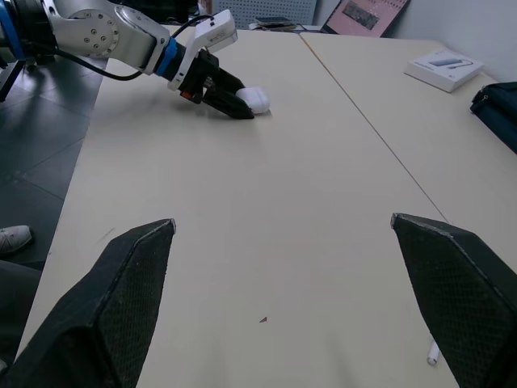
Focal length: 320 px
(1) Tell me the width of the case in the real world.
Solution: approx. 5 cm
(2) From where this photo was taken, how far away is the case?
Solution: approx. 45 cm
